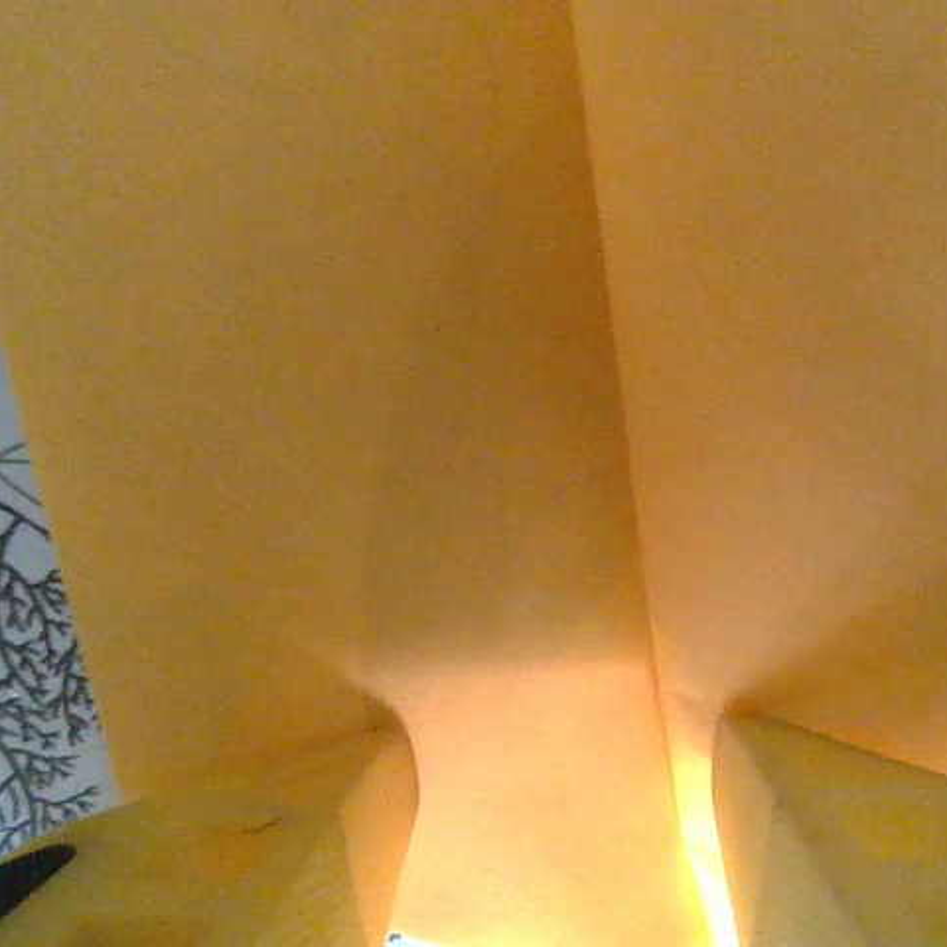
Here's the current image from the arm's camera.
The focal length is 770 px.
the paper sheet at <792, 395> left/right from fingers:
right by 25 millimeters
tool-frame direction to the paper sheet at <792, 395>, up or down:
up
